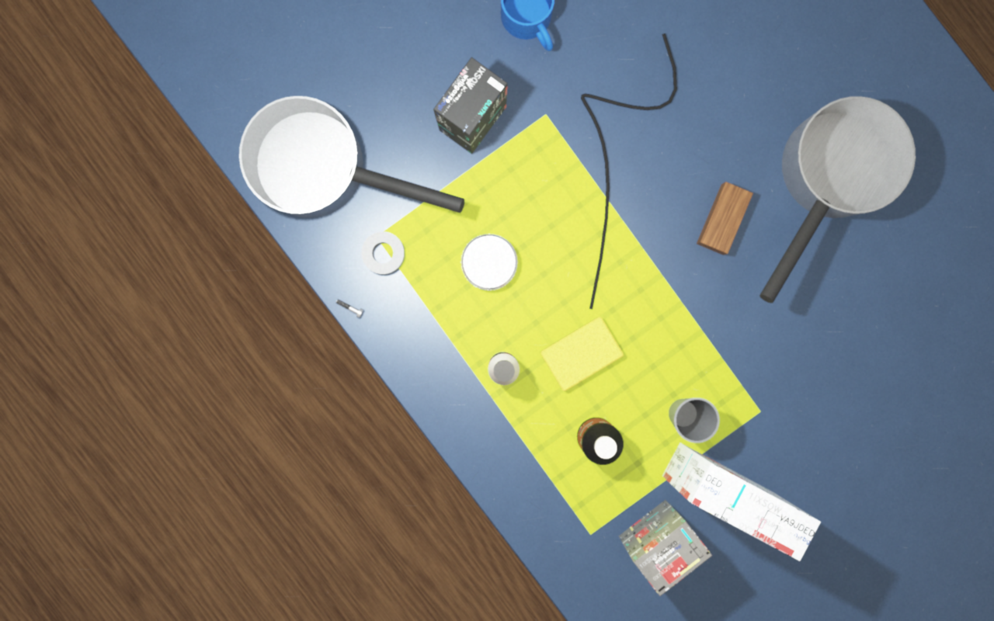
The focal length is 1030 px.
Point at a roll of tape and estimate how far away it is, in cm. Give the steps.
Location: (370, 248)
Endpoints: (367, 237), (398, 268)
Apparent span = √((398 − 367)² + (268 − 237)²) = 44 px
Actual span ≈ 6.6 cm
Distance from the camera = focal length × actual span ÷ apparent span = 1030 × 6.6 ÷ 44 = 154.5 cm
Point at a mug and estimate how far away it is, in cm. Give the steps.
Location: (528, 19)
Endpoints: (503, 25), (548, 25)
Apparent span = 548 − 503 = 45 px
Actual span ≈ 6.9 cm
Distance from the camera = focal length × actual span ÷ apparent span = 1030 × 6.9 ÷ 45 = 157.9 cm
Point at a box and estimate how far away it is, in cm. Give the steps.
Location: (741, 501)
Endpoints: (728, 523), (751, 480)
Apparent span = √((751 − 728)² + (523 − 480)²) = 49 px
Actual span ≈ 6.3 cm
Distance from the camera = focal length × actual span ÷ apparent span = 1030 × 6.3 ÷ 49 = 132.4 cm
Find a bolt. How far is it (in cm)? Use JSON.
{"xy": [350, 308], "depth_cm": 156.8}
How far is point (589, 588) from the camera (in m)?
1.578
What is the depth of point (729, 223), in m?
1.550
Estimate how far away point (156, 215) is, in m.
2.312
